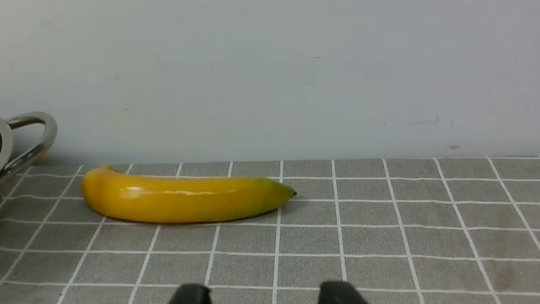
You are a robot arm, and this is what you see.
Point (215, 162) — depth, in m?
0.581 meters
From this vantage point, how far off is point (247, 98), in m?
0.562 meters
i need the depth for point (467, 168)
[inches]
21.7 inches
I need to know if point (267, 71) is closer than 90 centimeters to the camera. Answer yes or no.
Yes
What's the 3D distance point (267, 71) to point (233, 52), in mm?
34 millimeters
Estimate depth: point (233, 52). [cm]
54.3 centimeters
